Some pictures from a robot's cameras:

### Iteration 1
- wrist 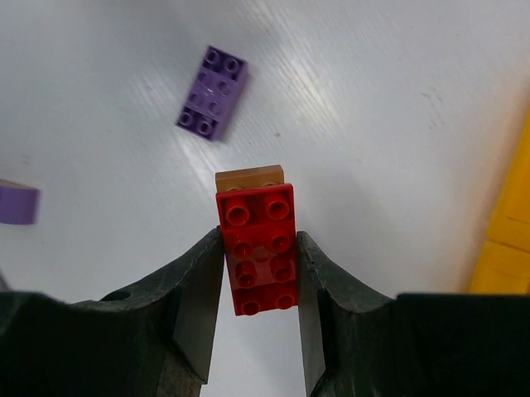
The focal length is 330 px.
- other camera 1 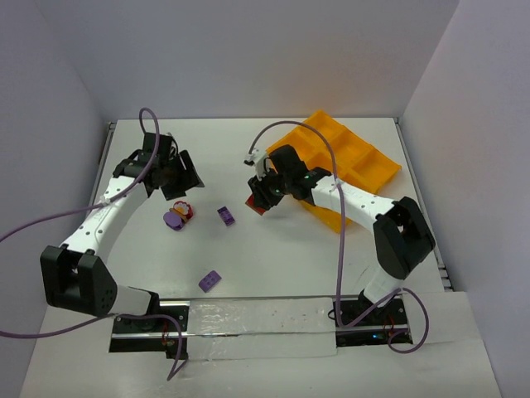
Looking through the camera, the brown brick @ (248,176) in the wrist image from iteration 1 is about 5.9 inches away.

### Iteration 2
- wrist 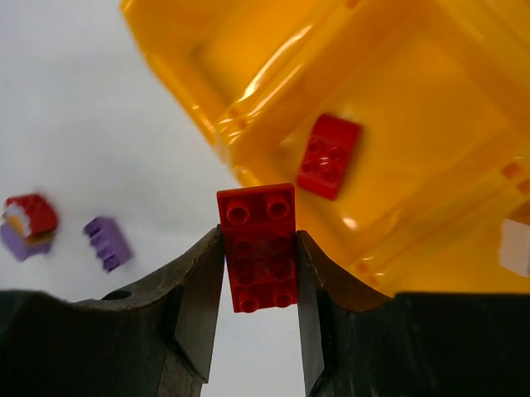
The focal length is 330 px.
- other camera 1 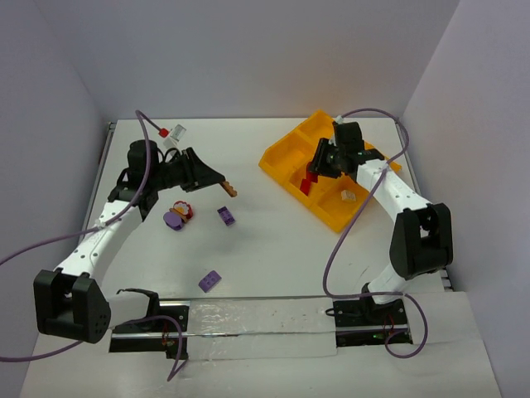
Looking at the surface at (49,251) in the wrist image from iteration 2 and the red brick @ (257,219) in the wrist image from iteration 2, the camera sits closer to the red brick @ (257,219) in the wrist image from iteration 2.
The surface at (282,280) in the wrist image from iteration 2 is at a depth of 5.7 inches.
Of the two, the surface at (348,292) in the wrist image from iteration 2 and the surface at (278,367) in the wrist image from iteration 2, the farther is the surface at (278,367) in the wrist image from iteration 2.
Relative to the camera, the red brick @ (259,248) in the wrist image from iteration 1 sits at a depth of 5.5 inches.
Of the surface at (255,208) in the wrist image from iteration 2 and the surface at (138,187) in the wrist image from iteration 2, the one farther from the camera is the surface at (138,187) in the wrist image from iteration 2.
